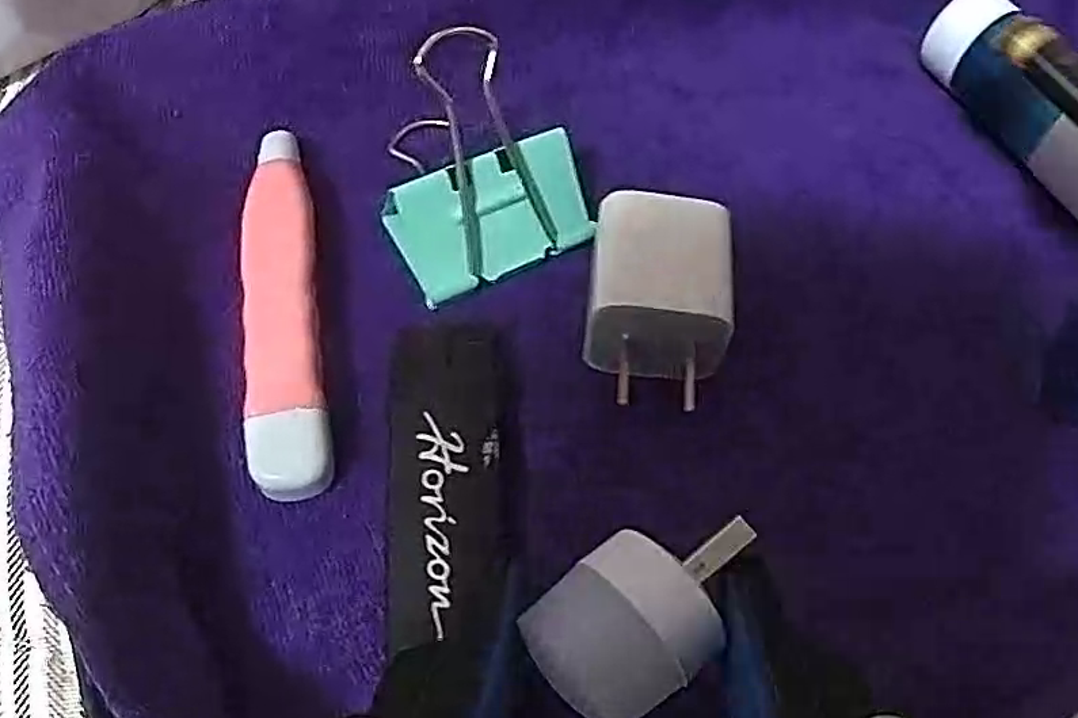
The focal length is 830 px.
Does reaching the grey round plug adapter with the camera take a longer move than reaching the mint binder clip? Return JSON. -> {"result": "no"}
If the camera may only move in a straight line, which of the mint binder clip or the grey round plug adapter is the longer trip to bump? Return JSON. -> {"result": "the mint binder clip"}
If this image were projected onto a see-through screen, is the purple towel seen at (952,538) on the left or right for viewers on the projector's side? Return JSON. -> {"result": "right"}
